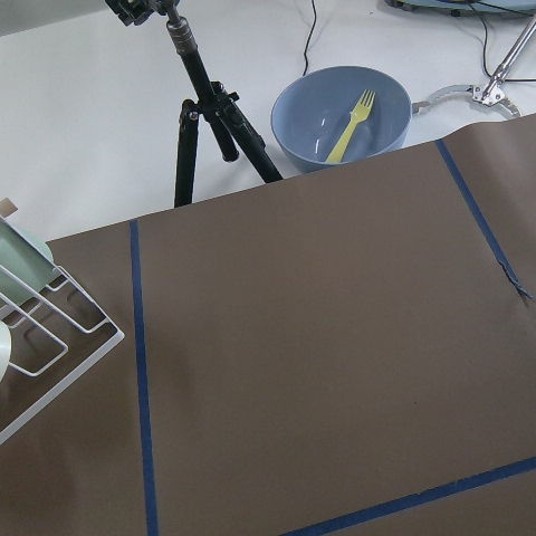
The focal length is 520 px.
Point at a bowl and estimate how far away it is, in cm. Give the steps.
Pixel: (310, 112)
Endpoints: (272, 131), (409, 97)
Size in the image = √((409 - 272)² + (131 - 97)²) = 141 px
Actual size ≈ 19.5 cm
Depth = focal length · actual size / size in the image = 520 · 19.5 / 141 = 71.9 cm
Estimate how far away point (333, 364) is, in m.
0.520
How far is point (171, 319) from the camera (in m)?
0.562
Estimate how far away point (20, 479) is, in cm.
48.8
